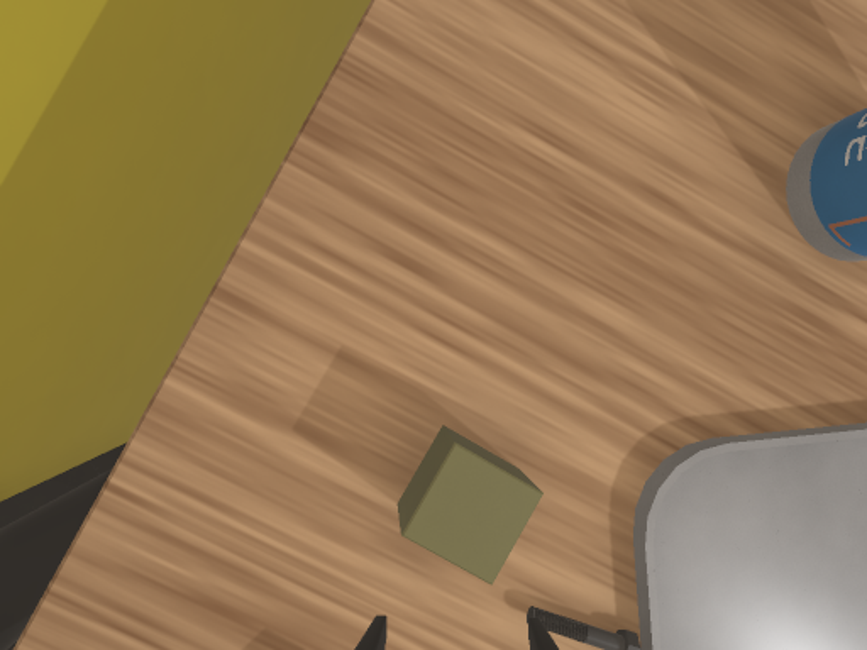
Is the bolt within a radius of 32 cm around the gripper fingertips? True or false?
true

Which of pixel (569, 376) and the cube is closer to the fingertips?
The fingertips lie closer to one of the cube and pixel (569, 376): the cube.

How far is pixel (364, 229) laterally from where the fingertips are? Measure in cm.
Relative to the jaws, the side-to-side position of pixel (364, 229) is 4.0 cm to the left.

